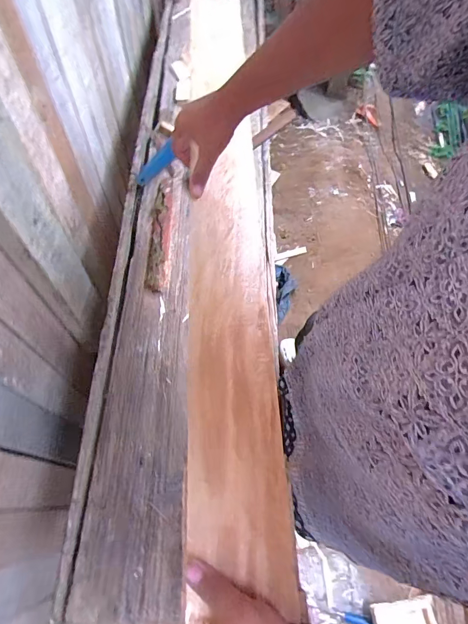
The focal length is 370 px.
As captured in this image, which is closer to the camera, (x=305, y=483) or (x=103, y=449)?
(x=305, y=483)

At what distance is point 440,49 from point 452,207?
0.150m

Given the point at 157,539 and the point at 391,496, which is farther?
the point at 157,539

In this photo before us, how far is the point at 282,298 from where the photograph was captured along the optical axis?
1412 mm

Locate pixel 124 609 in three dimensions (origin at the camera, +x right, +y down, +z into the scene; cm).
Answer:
(-15.4, 41.6, 50.5)

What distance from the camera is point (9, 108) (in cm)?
57.7

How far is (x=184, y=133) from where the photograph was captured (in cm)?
51.7

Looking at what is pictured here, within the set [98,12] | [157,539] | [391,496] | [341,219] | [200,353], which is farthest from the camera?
[341,219]

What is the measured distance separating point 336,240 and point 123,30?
1046mm

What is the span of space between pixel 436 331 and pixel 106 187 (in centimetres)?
98.8

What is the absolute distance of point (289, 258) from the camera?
1514 mm

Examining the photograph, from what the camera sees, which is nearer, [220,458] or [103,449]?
[220,458]

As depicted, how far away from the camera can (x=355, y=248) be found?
1.517 metres

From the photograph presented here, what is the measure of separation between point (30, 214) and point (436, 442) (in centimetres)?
60.7

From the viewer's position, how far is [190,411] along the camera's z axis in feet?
1.247

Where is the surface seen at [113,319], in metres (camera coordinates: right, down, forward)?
(-0.236, 0.014, 0.713)

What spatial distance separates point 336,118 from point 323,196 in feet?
2.297

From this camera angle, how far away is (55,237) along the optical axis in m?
0.645

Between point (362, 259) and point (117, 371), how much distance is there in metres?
1.143

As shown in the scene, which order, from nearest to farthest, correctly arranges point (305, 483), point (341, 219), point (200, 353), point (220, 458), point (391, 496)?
point (391, 496) < point (220, 458) < point (200, 353) < point (305, 483) < point (341, 219)

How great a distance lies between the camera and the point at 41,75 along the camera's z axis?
69.5 cm

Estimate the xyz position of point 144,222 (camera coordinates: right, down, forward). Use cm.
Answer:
(-20.1, -20.1, 82.2)

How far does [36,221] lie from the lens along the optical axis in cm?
58.5
